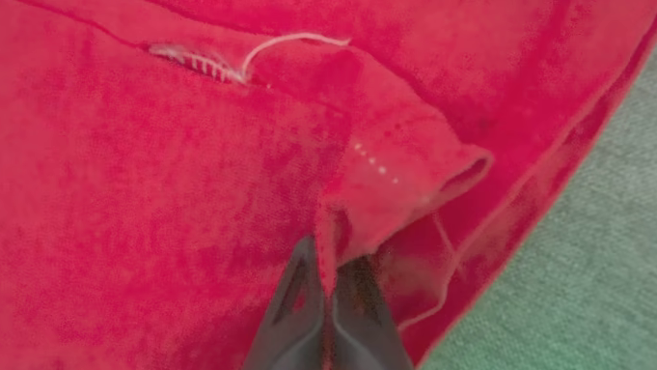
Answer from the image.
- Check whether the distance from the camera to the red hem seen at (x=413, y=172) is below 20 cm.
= Yes.
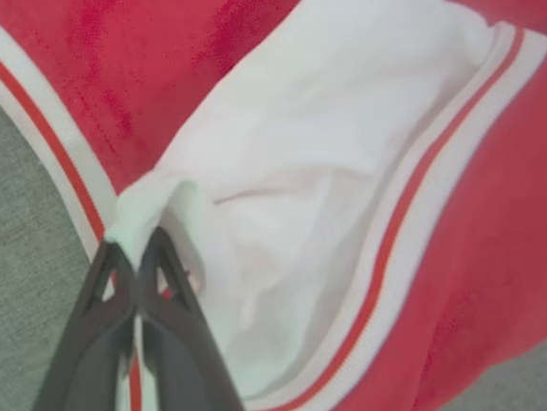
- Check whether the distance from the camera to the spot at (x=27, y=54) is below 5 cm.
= No.
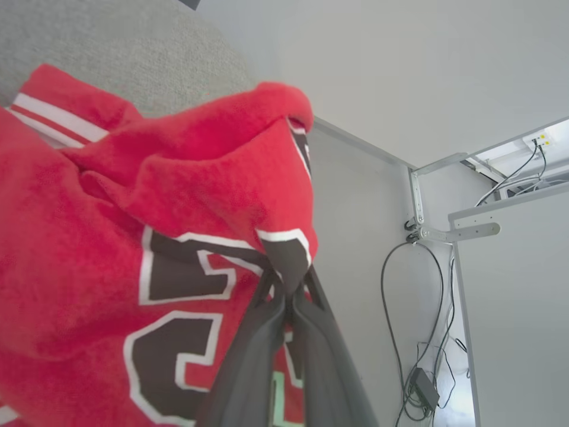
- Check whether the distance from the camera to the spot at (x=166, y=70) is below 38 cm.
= Yes.
